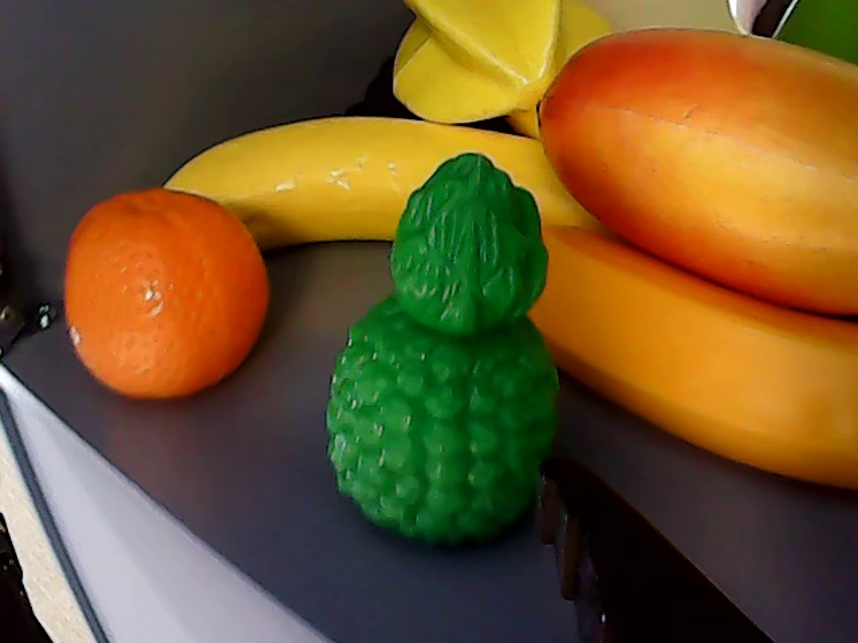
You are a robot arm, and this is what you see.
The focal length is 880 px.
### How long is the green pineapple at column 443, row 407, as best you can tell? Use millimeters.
65 mm

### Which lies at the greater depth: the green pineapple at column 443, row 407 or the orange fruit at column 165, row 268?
The orange fruit

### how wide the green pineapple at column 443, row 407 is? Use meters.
0.036 m

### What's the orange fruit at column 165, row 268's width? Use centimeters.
5.0 cm

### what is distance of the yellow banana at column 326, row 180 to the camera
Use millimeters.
262 mm

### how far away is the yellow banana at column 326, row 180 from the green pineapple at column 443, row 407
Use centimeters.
13.5 cm

